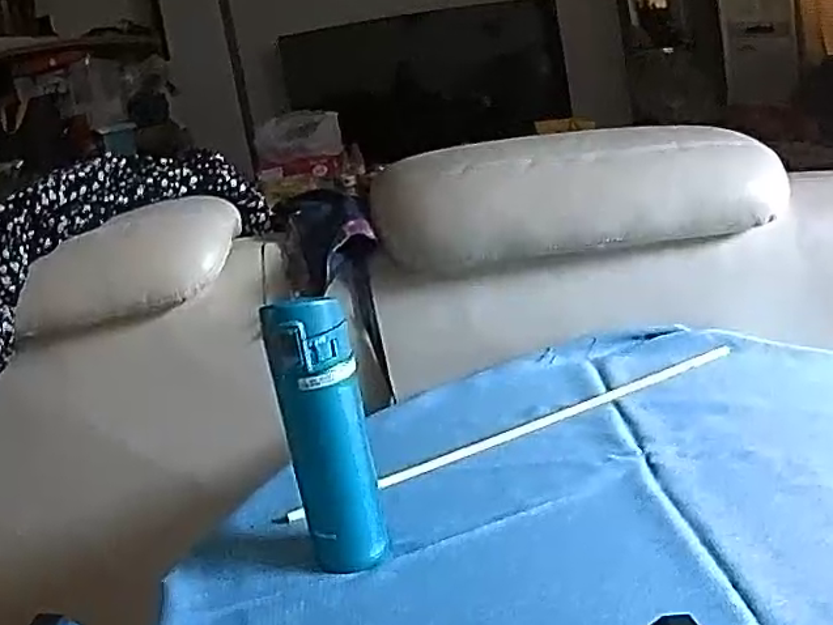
Would the teal bottle make it through a 1 inch-wide passage?
No.
